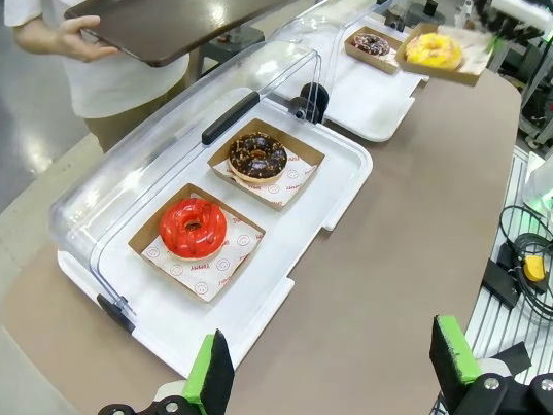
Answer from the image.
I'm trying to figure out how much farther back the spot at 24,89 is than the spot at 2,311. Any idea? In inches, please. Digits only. 61.8
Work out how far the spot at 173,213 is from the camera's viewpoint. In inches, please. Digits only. 19.6
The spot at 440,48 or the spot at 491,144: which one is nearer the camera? spot at 440,48
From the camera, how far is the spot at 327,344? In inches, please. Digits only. 18.2
